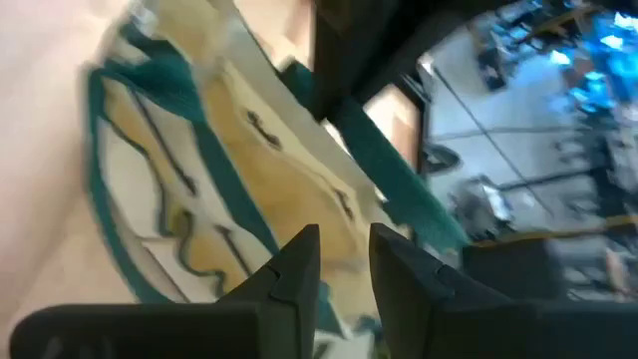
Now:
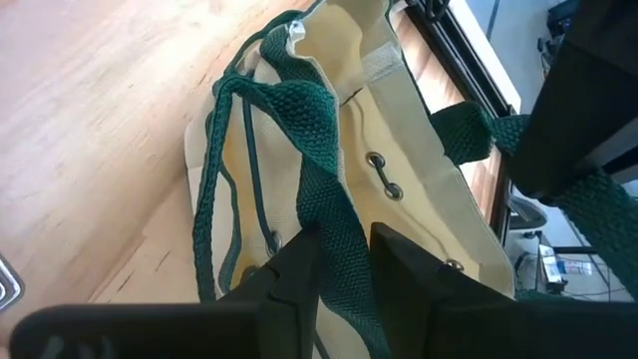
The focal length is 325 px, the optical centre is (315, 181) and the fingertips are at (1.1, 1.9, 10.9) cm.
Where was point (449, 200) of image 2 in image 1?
[316, 142]
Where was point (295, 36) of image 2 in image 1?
[150, 23]
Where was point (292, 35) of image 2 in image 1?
[147, 23]
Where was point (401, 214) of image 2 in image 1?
[286, 160]
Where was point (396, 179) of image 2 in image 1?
[271, 130]
